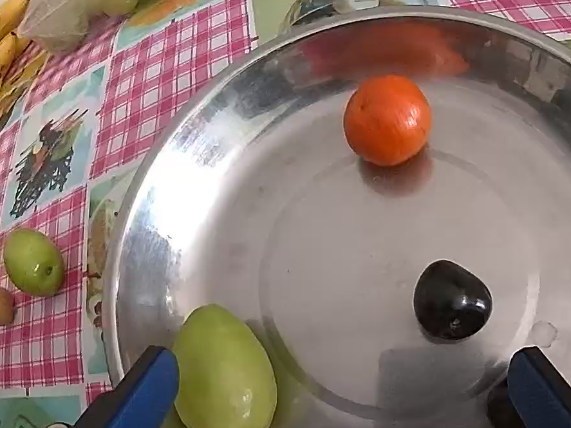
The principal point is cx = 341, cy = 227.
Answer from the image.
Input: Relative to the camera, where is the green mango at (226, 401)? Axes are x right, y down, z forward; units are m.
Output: (-0.037, 0.054, 0.117)
